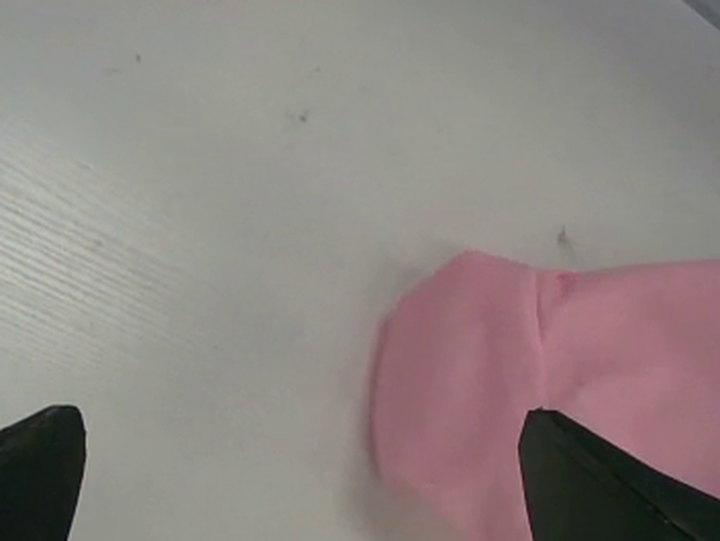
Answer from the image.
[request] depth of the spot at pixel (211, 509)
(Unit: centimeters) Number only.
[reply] 37.7
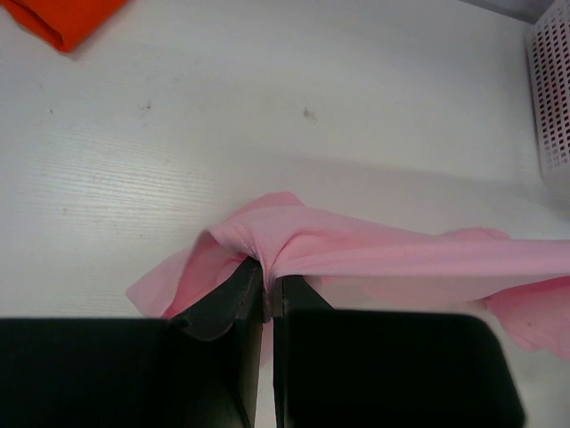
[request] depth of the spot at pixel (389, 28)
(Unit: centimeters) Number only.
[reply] 51.6
